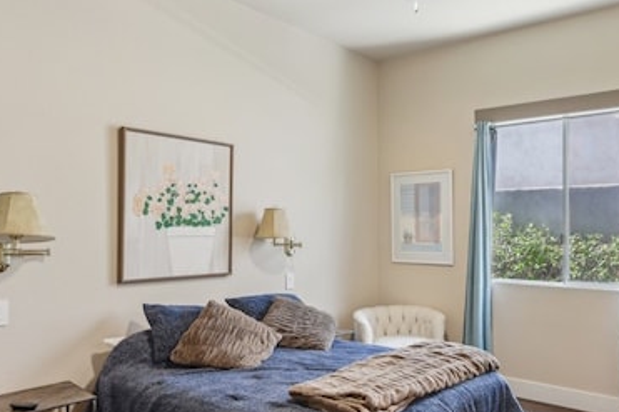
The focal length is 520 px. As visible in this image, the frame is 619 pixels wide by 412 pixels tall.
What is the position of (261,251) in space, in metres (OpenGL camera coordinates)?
(-0.34, -0.35, -4.06)

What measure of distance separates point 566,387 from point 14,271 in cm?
373

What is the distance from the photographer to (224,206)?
12.5 ft

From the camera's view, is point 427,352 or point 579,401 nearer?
point 427,352

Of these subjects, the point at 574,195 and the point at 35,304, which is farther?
the point at 574,195

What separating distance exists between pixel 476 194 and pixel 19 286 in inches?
126

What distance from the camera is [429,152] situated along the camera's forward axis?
4.71 metres

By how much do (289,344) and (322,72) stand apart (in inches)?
94.6

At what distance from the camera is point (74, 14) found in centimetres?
321

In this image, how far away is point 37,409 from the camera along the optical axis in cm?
259

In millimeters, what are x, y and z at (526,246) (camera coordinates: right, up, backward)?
(1807, -331, -4127)

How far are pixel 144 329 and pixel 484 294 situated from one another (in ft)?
8.42

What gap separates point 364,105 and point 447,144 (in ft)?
3.04

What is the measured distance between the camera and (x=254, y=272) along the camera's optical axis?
4012mm

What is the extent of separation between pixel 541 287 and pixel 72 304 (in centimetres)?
325

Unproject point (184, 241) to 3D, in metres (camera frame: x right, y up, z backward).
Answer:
(-0.80, -0.24, -3.60)

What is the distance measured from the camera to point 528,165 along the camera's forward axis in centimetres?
418

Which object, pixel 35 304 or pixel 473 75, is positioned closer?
pixel 35 304

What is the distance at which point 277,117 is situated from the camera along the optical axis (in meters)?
4.23

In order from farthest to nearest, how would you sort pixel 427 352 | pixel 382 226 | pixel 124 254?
pixel 382 226 → pixel 124 254 → pixel 427 352

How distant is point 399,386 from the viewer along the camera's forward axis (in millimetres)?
2188

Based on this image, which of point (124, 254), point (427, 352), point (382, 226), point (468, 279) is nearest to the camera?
point (427, 352)

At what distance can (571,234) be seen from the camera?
12.7 ft
